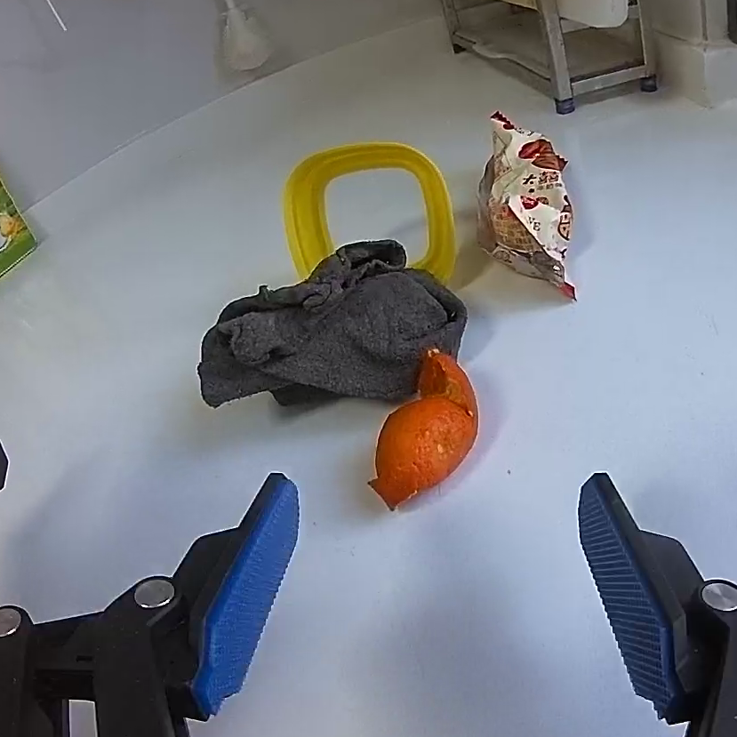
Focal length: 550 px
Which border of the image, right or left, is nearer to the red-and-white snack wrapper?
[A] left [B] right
B
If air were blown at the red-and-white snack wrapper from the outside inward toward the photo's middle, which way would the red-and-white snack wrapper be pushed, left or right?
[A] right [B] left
B
